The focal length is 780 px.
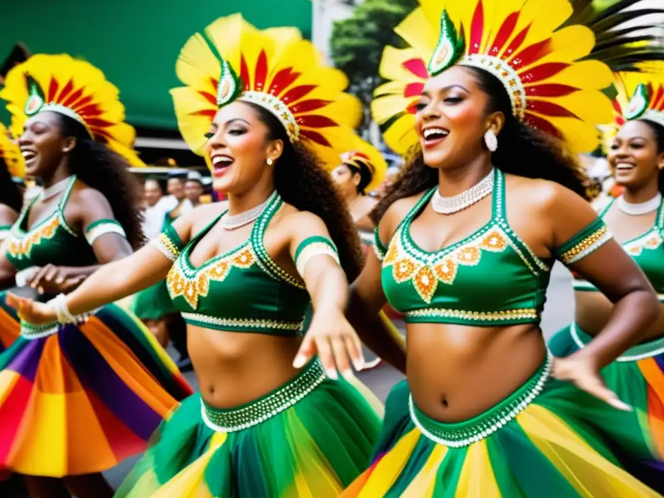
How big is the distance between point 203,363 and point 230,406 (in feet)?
0.61

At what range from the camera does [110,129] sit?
168 inches

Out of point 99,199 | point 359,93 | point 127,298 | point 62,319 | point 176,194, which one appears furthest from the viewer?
point 359,93

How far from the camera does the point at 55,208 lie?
3.91 m

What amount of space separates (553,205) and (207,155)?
1.37m

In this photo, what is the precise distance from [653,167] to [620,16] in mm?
1576

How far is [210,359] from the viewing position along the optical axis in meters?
2.73

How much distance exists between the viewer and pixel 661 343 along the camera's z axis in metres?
3.70

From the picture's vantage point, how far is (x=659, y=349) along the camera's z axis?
3.68 metres

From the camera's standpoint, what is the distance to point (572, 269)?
2279mm

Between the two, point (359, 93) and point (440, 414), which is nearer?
point (440, 414)

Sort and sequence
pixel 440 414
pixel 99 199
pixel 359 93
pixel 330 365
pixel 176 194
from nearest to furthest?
pixel 330 365 → pixel 440 414 → pixel 99 199 → pixel 176 194 → pixel 359 93

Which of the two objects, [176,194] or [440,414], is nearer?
[440,414]

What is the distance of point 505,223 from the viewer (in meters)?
2.18

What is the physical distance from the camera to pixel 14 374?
11.5 ft

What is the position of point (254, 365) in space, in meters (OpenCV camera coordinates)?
(-0.27, 0.40, 2.68)

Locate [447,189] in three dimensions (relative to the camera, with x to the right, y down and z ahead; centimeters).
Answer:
(35, -18, 238)

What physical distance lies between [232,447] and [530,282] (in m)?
1.16

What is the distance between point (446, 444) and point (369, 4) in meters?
28.0

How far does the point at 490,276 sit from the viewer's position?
2.14 metres

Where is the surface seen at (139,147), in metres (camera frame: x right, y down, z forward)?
(-4.35, -2.29, 17.76)

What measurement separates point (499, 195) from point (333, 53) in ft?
89.6

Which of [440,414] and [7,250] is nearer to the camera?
[440,414]
